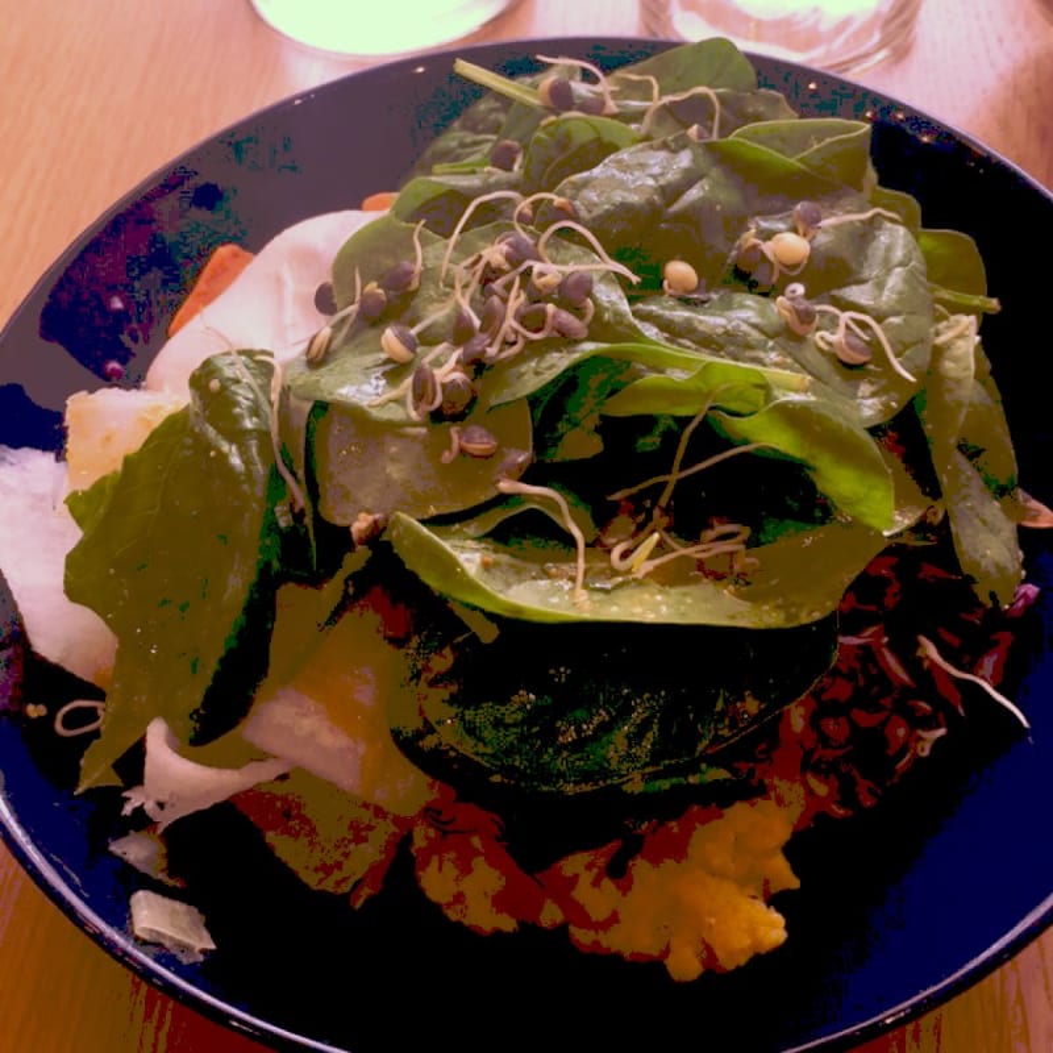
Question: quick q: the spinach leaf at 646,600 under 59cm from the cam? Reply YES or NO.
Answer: YES

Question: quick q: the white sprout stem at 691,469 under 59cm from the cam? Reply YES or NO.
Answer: YES

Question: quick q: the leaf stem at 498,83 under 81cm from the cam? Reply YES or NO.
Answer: YES

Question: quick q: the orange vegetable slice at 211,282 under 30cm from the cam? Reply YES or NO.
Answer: NO

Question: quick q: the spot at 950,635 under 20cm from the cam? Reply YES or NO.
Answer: NO

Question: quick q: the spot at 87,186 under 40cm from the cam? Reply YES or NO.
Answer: NO

